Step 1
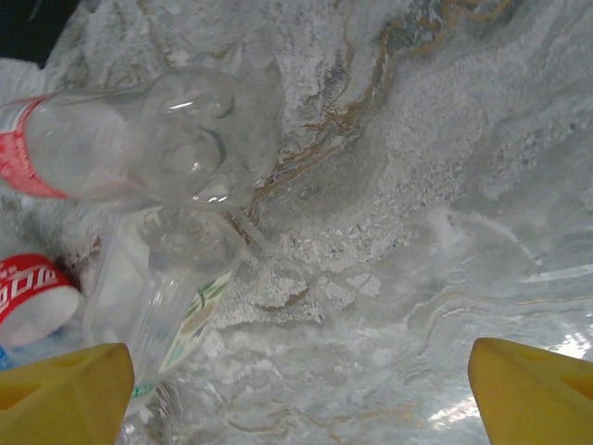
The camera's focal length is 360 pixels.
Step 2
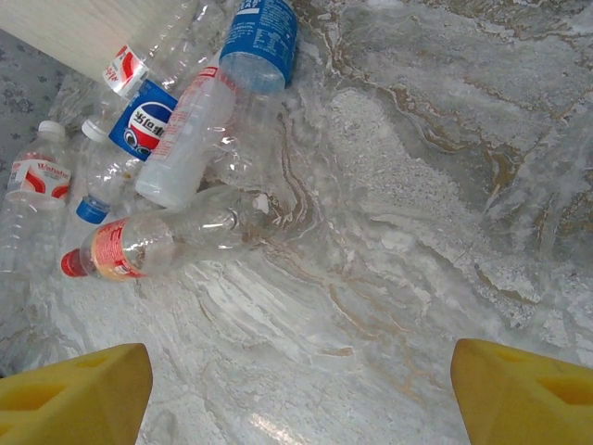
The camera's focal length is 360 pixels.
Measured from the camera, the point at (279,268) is 0.308 m away.
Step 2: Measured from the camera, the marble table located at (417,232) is 0.260 m away.
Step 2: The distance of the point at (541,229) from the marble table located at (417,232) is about 0.075 m.
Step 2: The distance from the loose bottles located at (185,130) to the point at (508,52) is 0.273 m.
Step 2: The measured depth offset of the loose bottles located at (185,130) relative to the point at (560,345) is 0.135 m.
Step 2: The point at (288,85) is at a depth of 0.363 m.
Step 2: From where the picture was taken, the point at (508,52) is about 0.264 m away.
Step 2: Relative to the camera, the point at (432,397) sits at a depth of 0.226 m.
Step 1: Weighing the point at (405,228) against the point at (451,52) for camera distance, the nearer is the point at (451,52).
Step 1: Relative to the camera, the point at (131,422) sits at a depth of 0.328 m.
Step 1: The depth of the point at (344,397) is 0.196 m.
